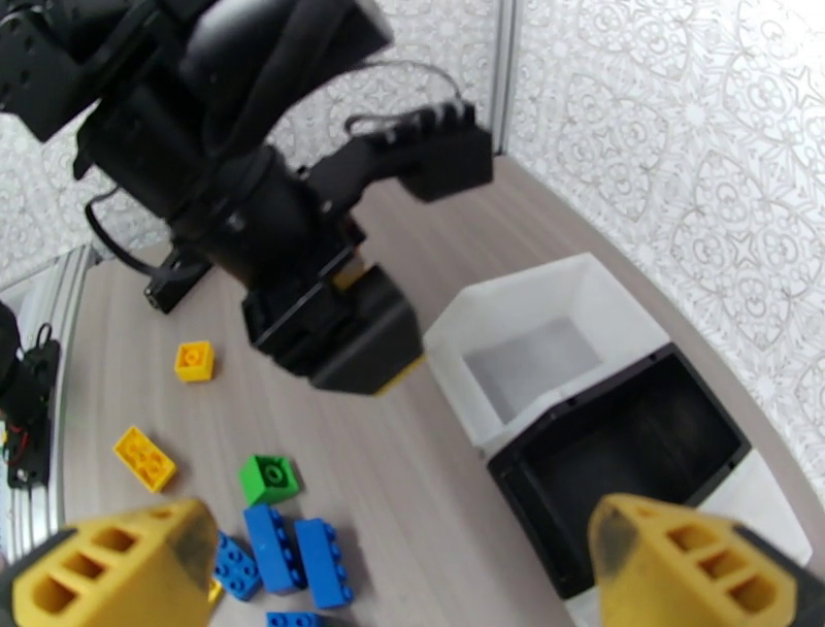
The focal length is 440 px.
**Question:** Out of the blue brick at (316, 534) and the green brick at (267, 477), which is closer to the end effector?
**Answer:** blue brick

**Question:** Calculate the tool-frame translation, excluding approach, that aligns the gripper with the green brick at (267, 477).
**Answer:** 0.106 m to the left and 0.154 m down

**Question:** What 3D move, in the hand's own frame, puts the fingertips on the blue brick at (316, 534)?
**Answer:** 0.064 m to the left, 0.162 m down and 0.105 m forward

